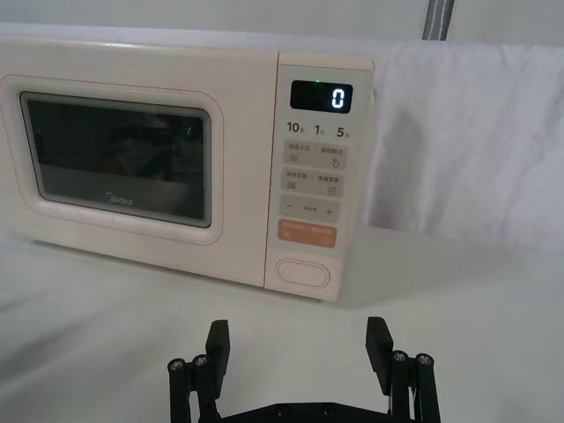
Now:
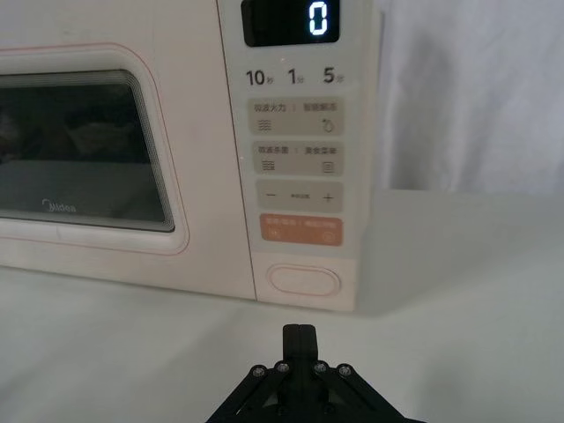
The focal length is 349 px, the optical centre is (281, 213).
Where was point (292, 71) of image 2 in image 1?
[317, 127]
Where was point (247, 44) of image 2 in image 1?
[291, 106]
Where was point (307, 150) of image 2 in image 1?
[320, 177]
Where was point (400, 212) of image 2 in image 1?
[375, 243]
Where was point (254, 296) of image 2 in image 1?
[262, 284]
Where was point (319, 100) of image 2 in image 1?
[332, 146]
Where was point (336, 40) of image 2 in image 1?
[347, 112]
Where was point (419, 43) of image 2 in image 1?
[401, 116]
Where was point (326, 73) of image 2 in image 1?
[339, 131]
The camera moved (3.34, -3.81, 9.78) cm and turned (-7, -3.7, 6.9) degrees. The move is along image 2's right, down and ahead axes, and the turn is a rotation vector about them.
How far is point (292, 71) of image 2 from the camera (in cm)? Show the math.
In image 1: (317, 127)
Lens distortion: small
Corrected for the turn = (317, 127) rotated by (7, 3.7, -6.9) degrees = (328, 74)
Disparity in x = 328 − 292 = 36 px
Pixels from centre = 328 − 281 = 47 px
Depth = (focal length × move right − pixels from centre × move ahead) / disparity = (349 × 3.34 − 47 × 9.78) / 36 = (1165.66 − 459.66) / 36 = 706 / 36 = 19.6 cm
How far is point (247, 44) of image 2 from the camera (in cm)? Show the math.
In image 1: (291, 106)
Lens distortion: small
Corrected for the turn = (291, 106) rotated by (7, 3.7, -6.9) degrees = (298, 55)
Disparity in x = 298 − 247 = 51 px
Pixels from centre = 298 − 281 = 17 px
Depth = (focal length × move right − pixels from centre × move ahead) / disparity = (349 × 3.34 − 17 × 9.78) / 51 = (1165.66 − 166.26) / 51 = 999.4 / 51 = 19.6 cm
